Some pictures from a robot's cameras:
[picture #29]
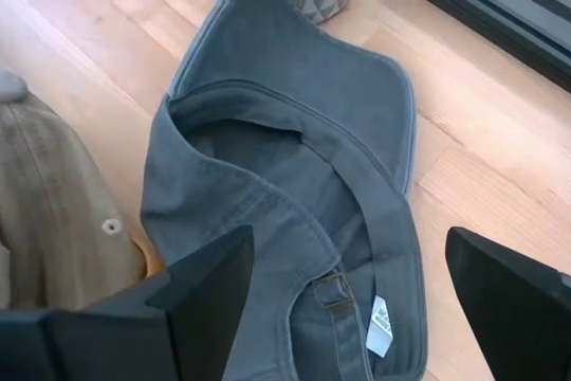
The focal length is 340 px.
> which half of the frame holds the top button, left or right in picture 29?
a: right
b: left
b
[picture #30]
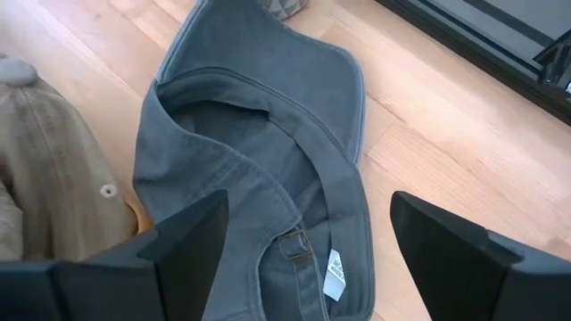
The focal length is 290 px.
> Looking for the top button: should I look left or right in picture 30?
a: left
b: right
a
